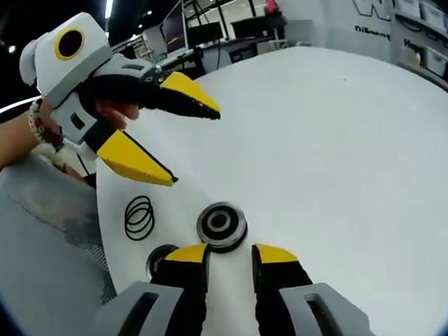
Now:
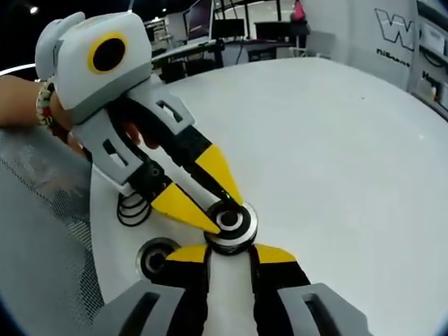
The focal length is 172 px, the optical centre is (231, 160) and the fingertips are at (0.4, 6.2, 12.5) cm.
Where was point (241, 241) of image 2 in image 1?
[231, 239]
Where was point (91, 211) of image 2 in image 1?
[102, 232]
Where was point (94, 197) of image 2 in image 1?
[102, 219]
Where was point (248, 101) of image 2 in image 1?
[231, 104]
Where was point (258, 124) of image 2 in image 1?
[241, 124]
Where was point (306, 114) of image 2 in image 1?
[288, 106]
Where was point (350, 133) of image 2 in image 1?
[334, 117]
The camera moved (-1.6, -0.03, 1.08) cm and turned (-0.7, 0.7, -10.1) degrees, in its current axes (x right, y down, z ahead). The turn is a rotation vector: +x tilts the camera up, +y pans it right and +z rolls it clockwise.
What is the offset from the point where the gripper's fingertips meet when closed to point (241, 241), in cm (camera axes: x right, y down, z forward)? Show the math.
Match in image 1: (231, 239)
Lens distortion: too large to triangulate
Depth by eye ≈ 10.9 cm
Right of the camera ≈ 0.7 cm
Down from the camera ≈ 5.5 cm
From the fingertips = (right, down, depth) - fingertips = (0.7, 5.5, 10.9) - (0.4, 6.2, 12.5) = (0.3, -0.7, -1.6) cm
Between the fingers? yes
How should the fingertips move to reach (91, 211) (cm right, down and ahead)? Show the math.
Match in image 1: (102, 232)
Lens distortion: too large to triangulate
Depth by eye ≈ 15.1 cm
Right of the camera ≈ -17.0 cm
Down from the camera ≈ 6.2 cm
From the fingertips = (right, down, depth) - fingertips = (-17.0, 6.2, 15.1) - (0.4, 6.2, 12.5) = (-17.4, 0.0, 2.6) cm
Between the fingers? no
